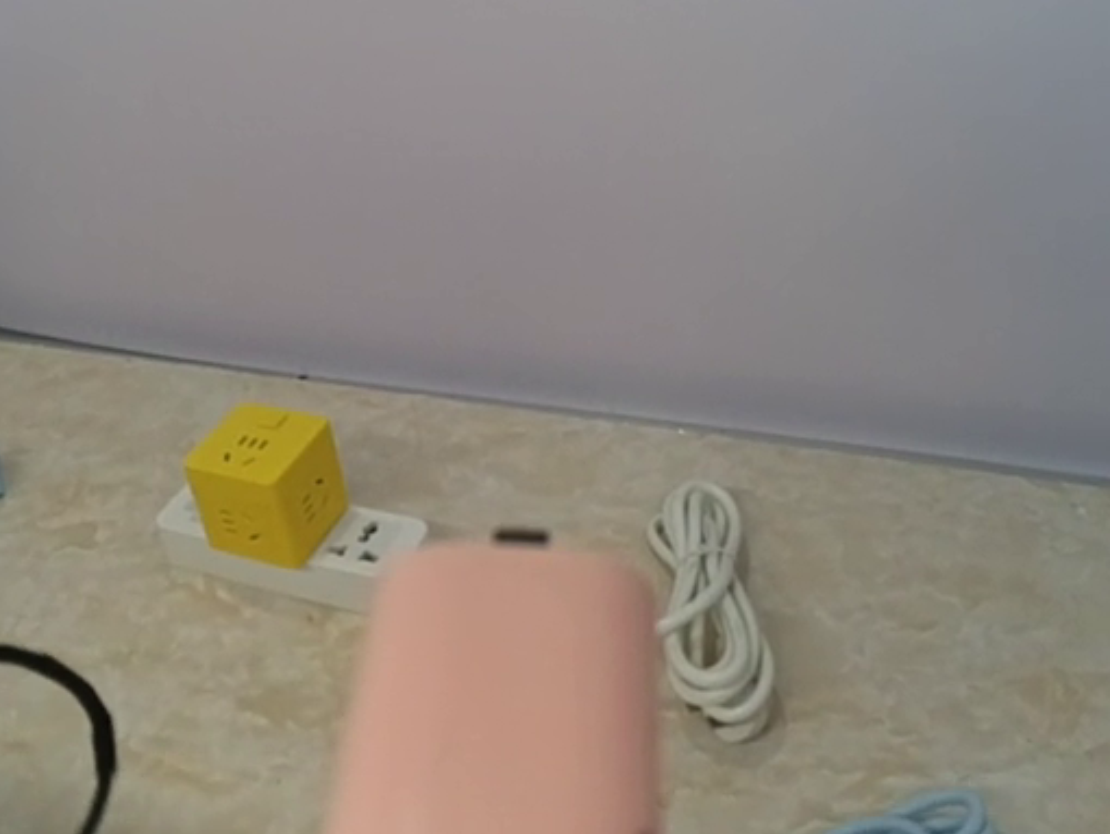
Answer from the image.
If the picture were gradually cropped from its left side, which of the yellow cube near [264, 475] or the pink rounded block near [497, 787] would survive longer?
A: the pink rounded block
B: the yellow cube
A
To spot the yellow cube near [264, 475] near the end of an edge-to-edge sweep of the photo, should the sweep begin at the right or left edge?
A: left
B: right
B
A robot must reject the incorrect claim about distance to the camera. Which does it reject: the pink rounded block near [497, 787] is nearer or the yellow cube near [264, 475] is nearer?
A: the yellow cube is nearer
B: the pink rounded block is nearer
A
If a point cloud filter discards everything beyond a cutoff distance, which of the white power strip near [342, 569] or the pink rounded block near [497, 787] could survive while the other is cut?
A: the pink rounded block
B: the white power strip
A
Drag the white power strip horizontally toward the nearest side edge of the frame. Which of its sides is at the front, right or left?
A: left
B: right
A
